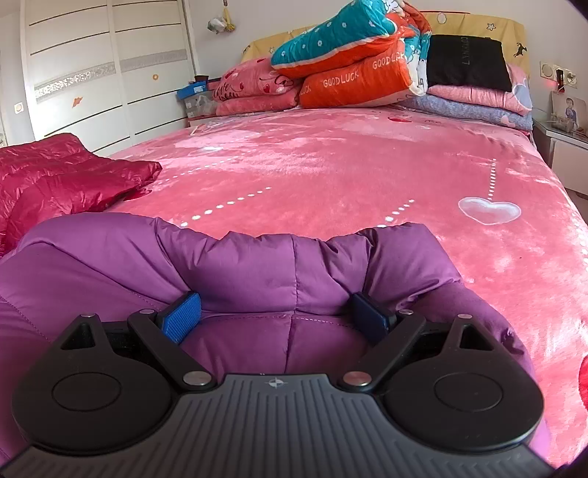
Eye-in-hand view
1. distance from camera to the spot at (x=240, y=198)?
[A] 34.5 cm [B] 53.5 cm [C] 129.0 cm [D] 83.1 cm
A
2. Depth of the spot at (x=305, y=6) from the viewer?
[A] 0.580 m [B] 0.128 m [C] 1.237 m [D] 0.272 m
C
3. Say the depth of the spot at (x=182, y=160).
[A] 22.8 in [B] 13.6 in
A
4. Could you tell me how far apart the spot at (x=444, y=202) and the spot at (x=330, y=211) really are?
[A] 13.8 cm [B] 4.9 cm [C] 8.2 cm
A
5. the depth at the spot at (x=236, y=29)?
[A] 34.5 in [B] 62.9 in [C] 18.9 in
B
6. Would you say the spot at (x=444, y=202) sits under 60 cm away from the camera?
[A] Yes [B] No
A
